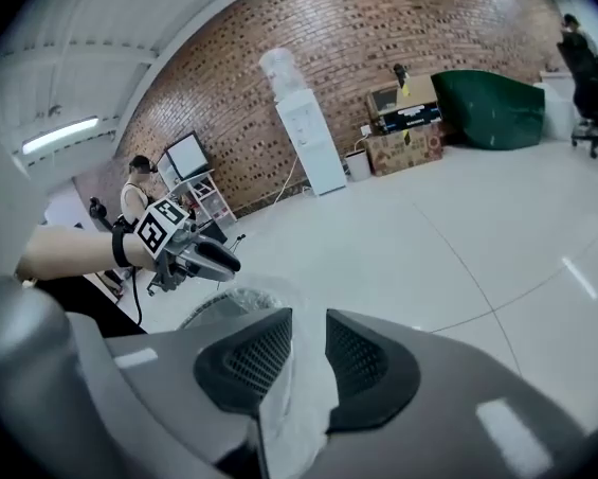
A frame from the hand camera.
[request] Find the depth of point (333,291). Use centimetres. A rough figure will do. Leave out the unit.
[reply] 52
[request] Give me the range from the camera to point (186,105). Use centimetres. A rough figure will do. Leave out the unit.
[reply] 141
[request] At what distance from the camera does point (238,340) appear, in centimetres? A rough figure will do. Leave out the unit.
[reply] 7
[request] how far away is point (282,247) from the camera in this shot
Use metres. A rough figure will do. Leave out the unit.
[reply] 0.94
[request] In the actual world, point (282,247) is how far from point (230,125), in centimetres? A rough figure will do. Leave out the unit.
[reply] 162
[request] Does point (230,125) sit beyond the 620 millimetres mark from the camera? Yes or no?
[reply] yes
